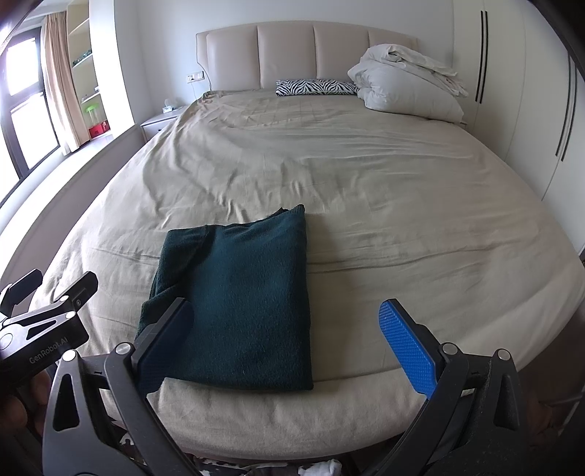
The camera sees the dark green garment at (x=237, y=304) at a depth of 11.2 in.
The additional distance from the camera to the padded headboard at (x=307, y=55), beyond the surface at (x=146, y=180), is 32.5 in.
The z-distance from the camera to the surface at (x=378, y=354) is 10.2 in.
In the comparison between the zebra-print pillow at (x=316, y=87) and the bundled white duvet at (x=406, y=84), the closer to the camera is the bundled white duvet.
